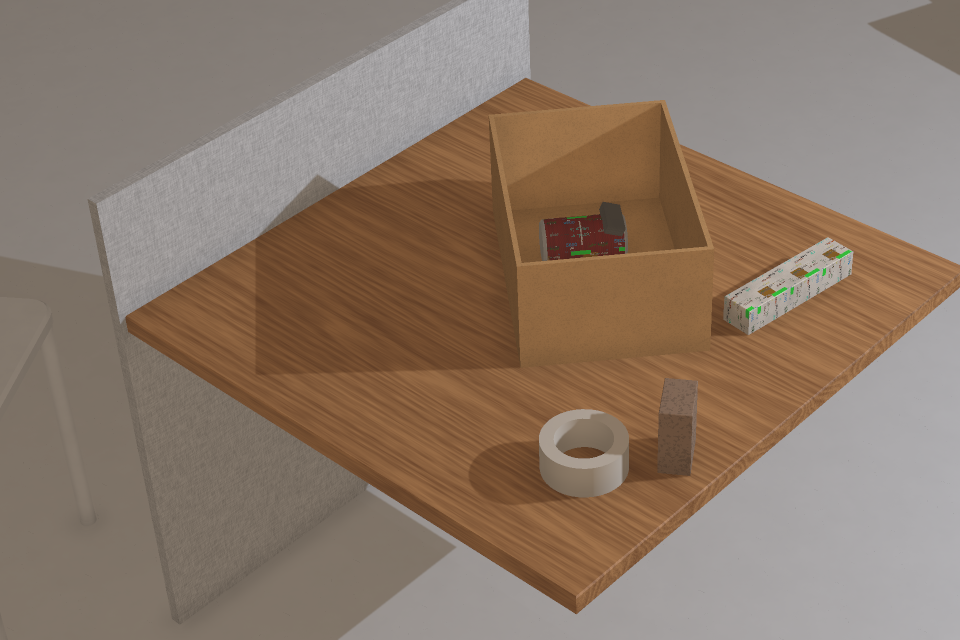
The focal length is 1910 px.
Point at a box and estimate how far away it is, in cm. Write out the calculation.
Location: (677, 426)
Endpoints: (674, 474), (679, 379)
Span in the image = sqrt((679 - 674)**2 + (474 - 379)**2) = 95 px
Actual span ~ 12.0 cm
Distance = focal length * actual span / span in the image = 1910 * 12.0 / 95 = 241.3 cm
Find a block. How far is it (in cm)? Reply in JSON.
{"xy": [612, 219], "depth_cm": 271.9}
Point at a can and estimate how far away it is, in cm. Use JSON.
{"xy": [578, 238], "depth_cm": 272.1}
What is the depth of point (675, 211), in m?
2.743
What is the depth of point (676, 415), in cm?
234.1
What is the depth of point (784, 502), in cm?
325.6
